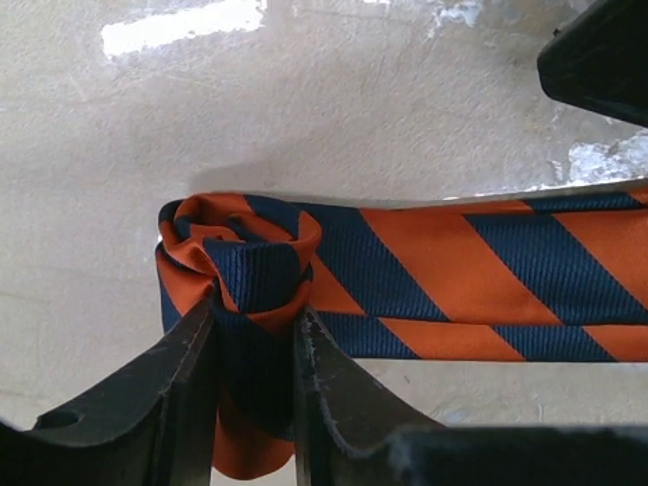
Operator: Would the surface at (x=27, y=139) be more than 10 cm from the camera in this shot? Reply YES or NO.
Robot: YES
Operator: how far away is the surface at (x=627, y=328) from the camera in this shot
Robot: approximately 16.6 cm
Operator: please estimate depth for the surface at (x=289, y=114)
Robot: approximately 16.4 cm
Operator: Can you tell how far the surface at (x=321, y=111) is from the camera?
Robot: approximately 16.3 cm
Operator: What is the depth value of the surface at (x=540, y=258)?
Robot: approximately 16.0 cm
